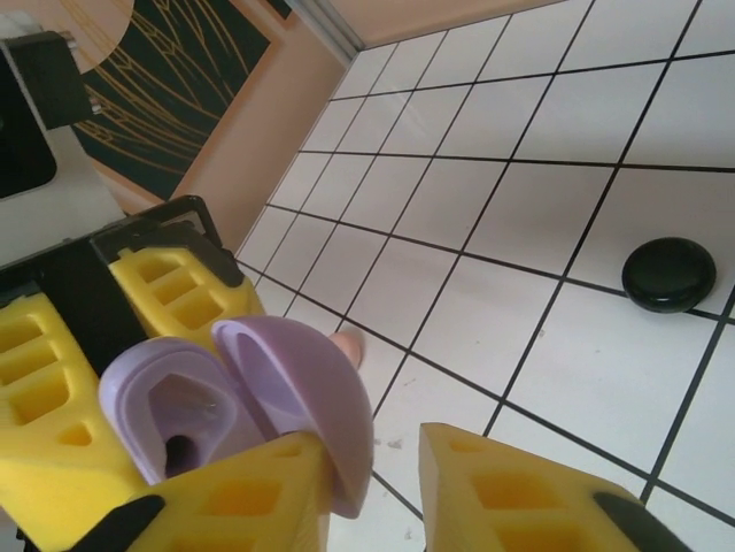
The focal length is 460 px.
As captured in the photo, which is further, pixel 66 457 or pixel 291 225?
pixel 291 225

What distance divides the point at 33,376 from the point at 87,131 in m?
0.645

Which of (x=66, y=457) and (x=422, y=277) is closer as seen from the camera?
(x=66, y=457)

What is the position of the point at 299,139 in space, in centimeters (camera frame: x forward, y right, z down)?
(75.2, -11.3, -23.4)

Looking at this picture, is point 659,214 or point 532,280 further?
point 532,280

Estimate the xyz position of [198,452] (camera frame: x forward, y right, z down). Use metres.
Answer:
(0.084, -0.032, 0.032)

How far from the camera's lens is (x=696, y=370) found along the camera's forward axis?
256mm

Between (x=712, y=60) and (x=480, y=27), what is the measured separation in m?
0.287

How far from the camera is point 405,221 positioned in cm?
47.9

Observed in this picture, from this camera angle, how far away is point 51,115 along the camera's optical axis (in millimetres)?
124

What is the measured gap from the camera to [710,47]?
0.340 metres

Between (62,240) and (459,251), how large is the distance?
0.327 meters

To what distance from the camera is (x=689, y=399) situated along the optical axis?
0.252 meters

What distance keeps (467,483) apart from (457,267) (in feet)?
1.141

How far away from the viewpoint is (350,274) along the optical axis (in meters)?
0.500

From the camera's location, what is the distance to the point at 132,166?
0.655 meters

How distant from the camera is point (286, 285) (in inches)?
22.63

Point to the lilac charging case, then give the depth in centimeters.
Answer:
[172, 408], 8.4 centimeters
